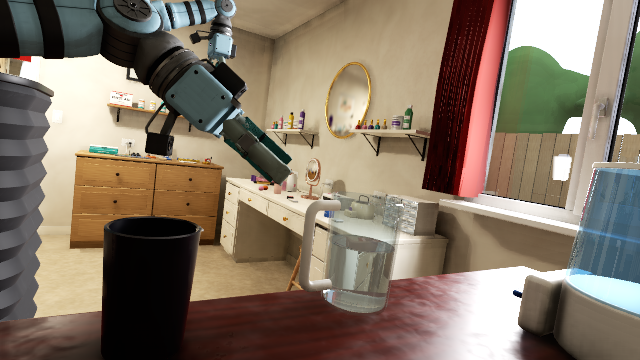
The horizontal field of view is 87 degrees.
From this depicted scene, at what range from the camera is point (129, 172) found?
10.305 feet

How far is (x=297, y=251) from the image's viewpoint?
3.306m

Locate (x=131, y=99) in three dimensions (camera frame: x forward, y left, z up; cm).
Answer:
(339.1, 188.4, 80.4)

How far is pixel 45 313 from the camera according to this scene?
196.5cm

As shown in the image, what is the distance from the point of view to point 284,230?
3.426 metres

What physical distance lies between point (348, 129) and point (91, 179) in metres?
2.300

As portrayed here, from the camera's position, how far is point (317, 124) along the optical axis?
124.38 inches

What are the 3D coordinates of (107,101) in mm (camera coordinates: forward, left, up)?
(3414, 2138, 790)

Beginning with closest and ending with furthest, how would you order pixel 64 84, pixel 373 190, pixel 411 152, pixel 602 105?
pixel 602 105, pixel 411 152, pixel 373 190, pixel 64 84

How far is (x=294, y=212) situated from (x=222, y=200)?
86.87 inches

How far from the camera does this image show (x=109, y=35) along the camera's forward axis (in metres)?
0.343

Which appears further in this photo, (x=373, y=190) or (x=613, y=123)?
(x=373, y=190)

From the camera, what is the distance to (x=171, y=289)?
0.838 feet

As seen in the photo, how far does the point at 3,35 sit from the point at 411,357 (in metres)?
0.453

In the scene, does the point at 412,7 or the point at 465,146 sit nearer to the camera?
the point at 465,146

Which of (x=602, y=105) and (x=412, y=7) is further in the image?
(x=412, y=7)

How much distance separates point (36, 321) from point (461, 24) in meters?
1.865

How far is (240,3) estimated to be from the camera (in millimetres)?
3271

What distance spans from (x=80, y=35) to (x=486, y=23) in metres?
1.650

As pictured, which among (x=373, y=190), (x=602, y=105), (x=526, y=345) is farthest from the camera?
(x=373, y=190)

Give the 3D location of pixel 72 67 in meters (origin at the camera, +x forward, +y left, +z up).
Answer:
(3.237, 2.361, 1.073)

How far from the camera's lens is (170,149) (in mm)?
391

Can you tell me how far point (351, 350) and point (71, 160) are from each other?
3909mm
